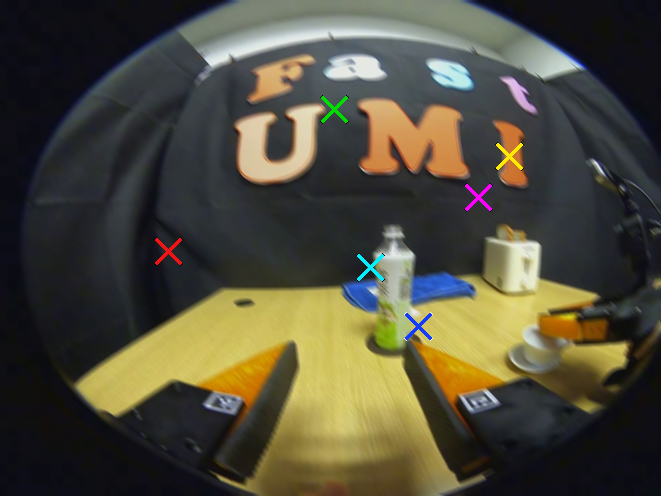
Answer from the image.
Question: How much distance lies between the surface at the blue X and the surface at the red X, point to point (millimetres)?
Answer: The distance is about 925 mm.

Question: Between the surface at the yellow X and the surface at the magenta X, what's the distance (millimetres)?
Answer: Straight line: 308 mm.

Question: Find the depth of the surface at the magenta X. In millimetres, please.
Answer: About 640 mm.

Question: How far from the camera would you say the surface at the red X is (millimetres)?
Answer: 725 mm, roughly.

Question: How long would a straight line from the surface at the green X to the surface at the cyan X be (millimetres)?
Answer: About 647 mm apart.

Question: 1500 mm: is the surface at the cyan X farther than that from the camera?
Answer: No.

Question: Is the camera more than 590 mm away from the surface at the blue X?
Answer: No.

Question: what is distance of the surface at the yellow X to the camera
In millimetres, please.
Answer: Looks like 605 mm.

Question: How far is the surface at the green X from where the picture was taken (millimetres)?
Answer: Roughly 637 mm.

